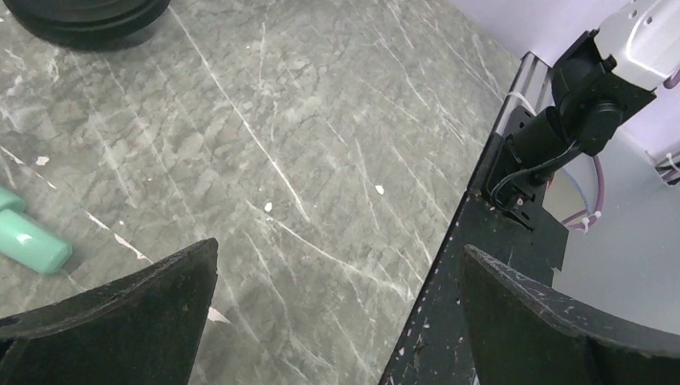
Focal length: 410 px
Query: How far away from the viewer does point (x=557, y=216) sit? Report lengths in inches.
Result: 18.0 inches.
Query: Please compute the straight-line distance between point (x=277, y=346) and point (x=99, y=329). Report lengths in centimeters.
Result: 18.9 centimeters.
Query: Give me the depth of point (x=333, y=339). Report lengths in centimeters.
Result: 27.4 centimeters.
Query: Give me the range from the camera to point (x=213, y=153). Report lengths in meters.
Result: 0.313 meters.
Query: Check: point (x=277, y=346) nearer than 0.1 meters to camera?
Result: No.
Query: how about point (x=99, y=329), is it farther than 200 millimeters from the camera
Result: No.
